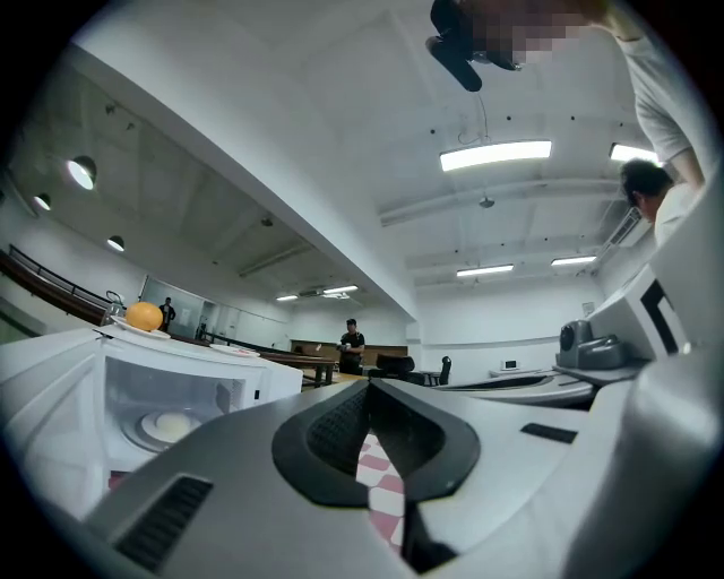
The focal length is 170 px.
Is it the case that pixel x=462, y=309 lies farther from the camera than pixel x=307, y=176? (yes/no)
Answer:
Yes
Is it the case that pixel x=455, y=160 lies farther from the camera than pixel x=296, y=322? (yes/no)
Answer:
No
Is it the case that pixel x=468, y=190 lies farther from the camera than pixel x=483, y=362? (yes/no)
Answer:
No
